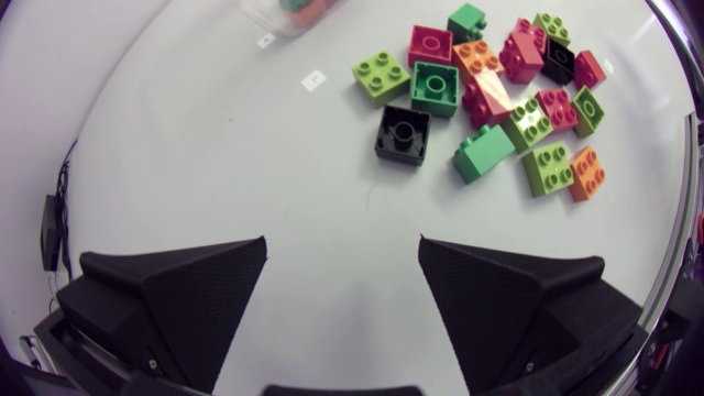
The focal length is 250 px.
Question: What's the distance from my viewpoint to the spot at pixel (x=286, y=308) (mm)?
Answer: 168 mm, roughly.

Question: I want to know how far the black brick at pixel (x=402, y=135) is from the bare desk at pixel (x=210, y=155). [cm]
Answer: Estimated: 16.9 cm.

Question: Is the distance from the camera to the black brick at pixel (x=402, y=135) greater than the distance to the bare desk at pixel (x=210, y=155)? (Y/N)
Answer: N.

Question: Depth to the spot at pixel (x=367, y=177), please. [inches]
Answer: I'd say 6.8 in.

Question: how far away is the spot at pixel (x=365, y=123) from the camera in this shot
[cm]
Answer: It's about 18.1 cm away.

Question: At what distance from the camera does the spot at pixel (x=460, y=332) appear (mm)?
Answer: Depth: 66 mm.

